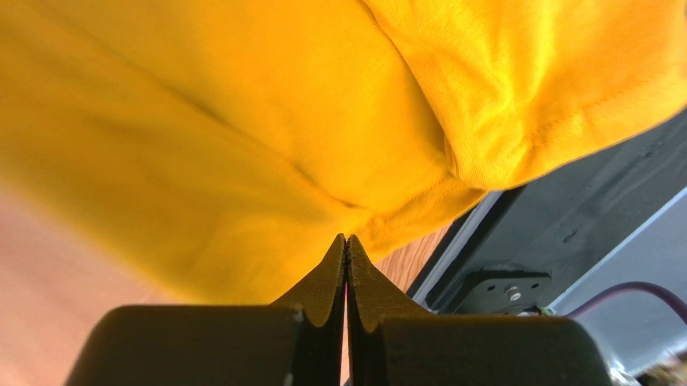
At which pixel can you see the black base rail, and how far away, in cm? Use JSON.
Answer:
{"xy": [564, 209], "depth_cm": 20.8}

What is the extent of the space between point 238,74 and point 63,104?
5.9cm

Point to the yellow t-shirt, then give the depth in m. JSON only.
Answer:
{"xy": [242, 120], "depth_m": 0.131}

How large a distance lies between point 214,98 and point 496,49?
10.0 cm

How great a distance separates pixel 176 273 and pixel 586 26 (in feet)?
0.666

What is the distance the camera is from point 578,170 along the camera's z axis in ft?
0.612

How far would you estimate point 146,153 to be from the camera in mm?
134

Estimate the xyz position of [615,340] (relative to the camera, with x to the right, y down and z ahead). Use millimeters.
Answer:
(338, 182, 435)

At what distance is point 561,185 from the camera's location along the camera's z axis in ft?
0.629

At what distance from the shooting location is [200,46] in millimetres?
110

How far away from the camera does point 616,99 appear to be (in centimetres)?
12.8

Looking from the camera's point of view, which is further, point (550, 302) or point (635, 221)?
point (550, 302)

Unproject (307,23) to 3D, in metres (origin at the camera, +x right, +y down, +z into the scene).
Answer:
(-0.013, -0.056, 0.112)

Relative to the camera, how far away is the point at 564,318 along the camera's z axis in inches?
1.31

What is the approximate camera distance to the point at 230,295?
18.7 cm

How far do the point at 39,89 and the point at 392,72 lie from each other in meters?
0.118

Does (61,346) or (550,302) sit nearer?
(61,346)

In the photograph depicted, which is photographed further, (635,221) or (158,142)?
(635,221)

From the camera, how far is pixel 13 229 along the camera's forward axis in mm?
137
